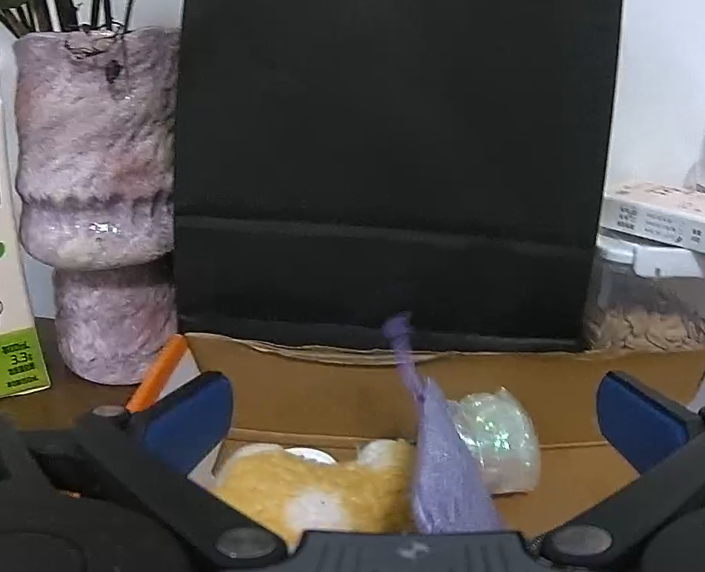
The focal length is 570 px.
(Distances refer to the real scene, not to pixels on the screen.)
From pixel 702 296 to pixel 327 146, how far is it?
261mm

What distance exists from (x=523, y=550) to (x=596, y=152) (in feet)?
0.919

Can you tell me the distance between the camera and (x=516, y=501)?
289mm

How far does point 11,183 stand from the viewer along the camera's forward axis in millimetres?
321

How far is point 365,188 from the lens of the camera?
1.048 ft

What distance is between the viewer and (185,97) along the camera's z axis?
307 mm

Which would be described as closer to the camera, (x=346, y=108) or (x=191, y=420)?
(x=191, y=420)

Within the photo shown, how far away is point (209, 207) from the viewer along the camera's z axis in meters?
0.330

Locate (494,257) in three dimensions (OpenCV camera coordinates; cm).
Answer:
(8.2, -1.6, 32.4)

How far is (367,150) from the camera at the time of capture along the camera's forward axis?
1.023ft

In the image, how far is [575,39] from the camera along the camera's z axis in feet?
0.887

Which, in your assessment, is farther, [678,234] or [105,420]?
[678,234]

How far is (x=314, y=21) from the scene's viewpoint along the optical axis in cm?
28.9

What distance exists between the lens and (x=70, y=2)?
287mm

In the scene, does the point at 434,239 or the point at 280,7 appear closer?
the point at 280,7

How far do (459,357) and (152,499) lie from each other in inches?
9.86

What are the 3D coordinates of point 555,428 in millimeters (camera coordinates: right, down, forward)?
(121, 89, 324)

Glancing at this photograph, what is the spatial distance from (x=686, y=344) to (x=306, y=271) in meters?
0.256

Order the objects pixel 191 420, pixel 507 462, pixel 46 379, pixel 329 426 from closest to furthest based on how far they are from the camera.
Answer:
pixel 191 420
pixel 507 462
pixel 329 426
pixel 46 379

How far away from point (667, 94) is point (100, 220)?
0.420 meters

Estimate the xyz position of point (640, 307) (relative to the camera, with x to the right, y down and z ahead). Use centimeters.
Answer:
(18.8, 1.7, 34.2)

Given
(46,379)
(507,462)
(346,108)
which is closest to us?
(507,462)

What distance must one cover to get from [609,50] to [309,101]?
0.555 ft
